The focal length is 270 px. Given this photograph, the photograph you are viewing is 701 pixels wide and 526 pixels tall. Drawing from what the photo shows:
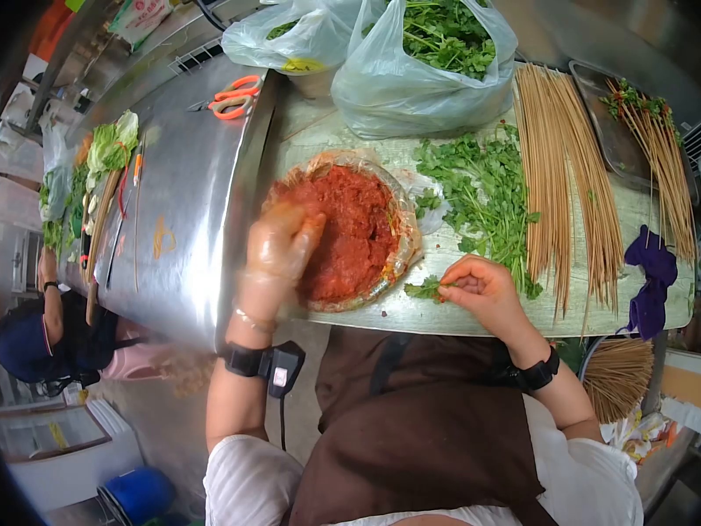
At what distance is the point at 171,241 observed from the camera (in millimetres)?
344

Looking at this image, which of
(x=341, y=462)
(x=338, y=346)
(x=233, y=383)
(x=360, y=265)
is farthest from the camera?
(x=338, y=346)

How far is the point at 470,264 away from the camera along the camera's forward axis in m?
0.295

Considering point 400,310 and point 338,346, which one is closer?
point 400,310

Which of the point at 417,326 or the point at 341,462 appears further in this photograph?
the point at 417,326

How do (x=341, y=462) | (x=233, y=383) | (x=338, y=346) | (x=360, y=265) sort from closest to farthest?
1. (x=341, y=462)
2. (x=233, y=383)
3. (x=360, y=265)
4. (x=338, y=346)

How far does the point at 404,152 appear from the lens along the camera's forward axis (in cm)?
39.8

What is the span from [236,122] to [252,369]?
1.140ft

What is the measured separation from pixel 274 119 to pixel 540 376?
0.626 metres

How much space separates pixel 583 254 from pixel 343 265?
37.8cm

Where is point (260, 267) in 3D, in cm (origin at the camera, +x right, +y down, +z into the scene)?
(-9.1, 0.5, 26.2)

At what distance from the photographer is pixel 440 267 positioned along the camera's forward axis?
364 millimetres

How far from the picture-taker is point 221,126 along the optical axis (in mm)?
350

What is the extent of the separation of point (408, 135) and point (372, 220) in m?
0.162

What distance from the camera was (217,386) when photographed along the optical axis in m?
0.260

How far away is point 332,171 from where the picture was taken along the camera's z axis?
357 mm

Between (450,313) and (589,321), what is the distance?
0.805 feet

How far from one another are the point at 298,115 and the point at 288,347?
41.6 cm

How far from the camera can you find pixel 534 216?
0.318m

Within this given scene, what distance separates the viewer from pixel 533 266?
1.049 ft

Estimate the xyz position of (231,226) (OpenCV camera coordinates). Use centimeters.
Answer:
(-16.5, -5.1, 34.5)

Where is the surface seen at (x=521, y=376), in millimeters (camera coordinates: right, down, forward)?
(226, 151, 281)

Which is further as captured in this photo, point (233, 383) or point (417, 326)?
point (417, 326)
